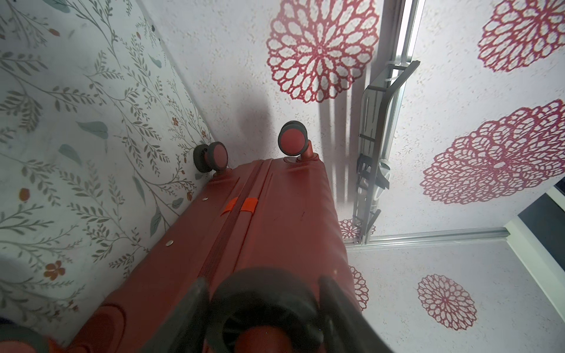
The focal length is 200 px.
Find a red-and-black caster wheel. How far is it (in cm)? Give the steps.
Location: (210, 155)
Opposite edges: (194, 161), (227, 154)
Size in pixels = √((227 − 194)² + (161 − 154)²) = 34 px
True size ≈ 6.7 cm
Distance = focal length × true size ÷ size in pixels = 200 × 6.7 ÷ 34 = 39.4 cm
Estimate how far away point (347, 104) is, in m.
0.450
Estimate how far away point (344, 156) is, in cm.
56.0
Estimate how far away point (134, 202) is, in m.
0.245
